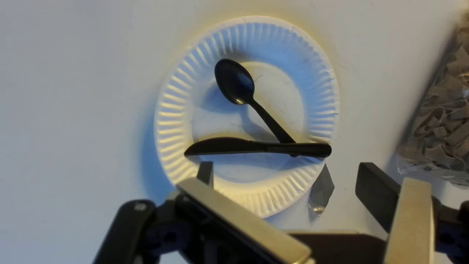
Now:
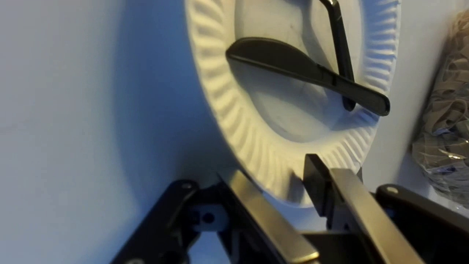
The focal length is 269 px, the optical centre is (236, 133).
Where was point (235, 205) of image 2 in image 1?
on the gripper
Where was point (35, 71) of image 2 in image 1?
[126, 183]
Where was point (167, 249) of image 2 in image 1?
on the gripper
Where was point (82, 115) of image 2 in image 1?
[143, 192]
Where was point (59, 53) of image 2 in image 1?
[131, 175]
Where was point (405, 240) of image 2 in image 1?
on the gripper
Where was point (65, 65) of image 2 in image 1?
[134, 178]
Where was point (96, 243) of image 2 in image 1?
hidden
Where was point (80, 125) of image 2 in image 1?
[143, 196]
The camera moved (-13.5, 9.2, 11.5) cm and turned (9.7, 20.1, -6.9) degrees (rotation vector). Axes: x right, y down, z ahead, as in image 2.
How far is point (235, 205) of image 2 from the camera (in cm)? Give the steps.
Match in image 1: it moves with the camera, so can't triangulate
Depth ≈ 10.1 cm
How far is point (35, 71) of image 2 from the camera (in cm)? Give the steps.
Match in image 1: (126, 183)
Lens distortion: small
With the camera's turn undone = (126, 183) rotated by (-9.7, -20.1, 6.9) degrees = (-31, 228)
Parallax in y = 228 − 71 = 157 px
Pixels from centre = 228 − 133 = 95 px
Depth = (focal length × move down − pixels from centre × move ahead) / parallax = (269 × 9.2 − 95 × 11.5) / 157 = (2474.8 − 1092.5) / 157 = 1382.3 / 157 = 8.8 cm
